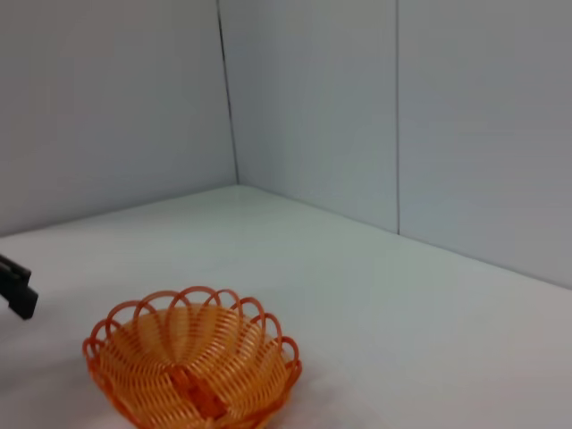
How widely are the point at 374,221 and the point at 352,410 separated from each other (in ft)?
1.18

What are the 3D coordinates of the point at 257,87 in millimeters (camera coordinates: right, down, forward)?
(-53, -202, 850)

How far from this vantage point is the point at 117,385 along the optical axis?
1.174 feet

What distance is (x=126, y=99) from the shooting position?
0.85 metres

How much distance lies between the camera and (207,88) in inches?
36.29

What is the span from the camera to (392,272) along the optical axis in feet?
1.80

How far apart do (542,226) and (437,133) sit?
14.2 cm

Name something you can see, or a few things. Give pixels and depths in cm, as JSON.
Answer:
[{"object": "basket", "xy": [264, 374], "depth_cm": 36.1}]

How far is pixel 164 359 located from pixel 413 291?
0.760 ft

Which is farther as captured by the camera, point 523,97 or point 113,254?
point 113,254

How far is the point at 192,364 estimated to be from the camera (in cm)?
39.9

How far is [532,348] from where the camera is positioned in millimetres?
399

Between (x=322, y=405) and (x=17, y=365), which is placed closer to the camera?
(x=322, y=405)

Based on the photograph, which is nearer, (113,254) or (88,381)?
(88,381)

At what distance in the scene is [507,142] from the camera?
49.3cm

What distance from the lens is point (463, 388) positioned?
360 mm

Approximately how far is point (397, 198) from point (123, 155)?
0.46 m

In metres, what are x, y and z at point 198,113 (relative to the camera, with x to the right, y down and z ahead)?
(-0.158, -0.173, 0.922)
